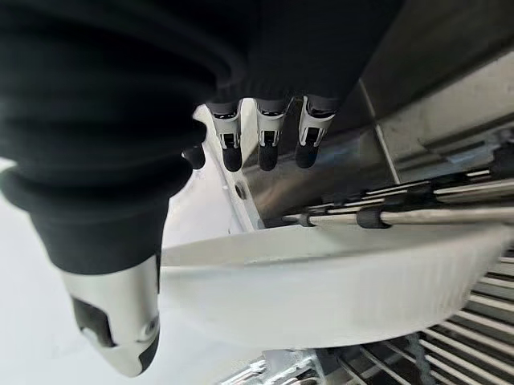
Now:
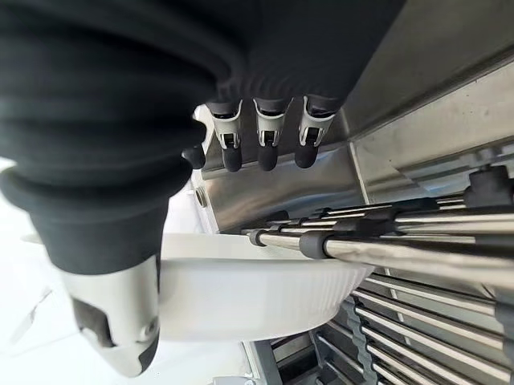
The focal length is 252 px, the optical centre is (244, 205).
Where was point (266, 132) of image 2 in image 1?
on the gripper
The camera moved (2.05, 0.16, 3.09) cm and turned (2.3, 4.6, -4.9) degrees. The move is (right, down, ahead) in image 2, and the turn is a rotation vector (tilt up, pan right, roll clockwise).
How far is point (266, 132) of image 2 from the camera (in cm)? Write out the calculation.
Same point in image 1: it moves with the camera, so can't triangulate
Estimated depth ≈ 16.0 cm
